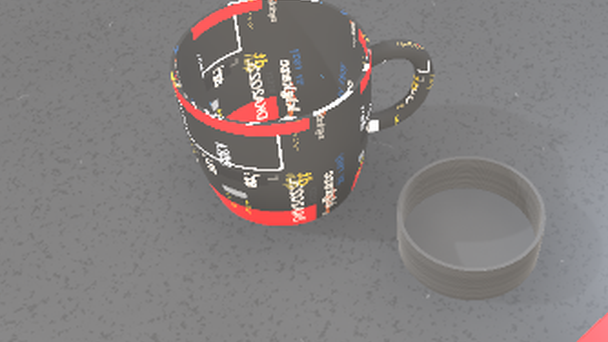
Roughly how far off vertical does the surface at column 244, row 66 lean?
Approximately 5 degrees.

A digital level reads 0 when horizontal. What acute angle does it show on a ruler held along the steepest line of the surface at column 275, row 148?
Approximately 89 degrees.

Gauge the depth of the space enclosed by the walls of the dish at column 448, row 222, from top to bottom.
Approximately 2 centimeters.

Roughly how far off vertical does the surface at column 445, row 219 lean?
Approximately 90 degrees.

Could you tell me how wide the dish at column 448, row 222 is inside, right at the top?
Approximately 7 centimeters.

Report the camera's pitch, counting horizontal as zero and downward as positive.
Approximately 48 degrees.

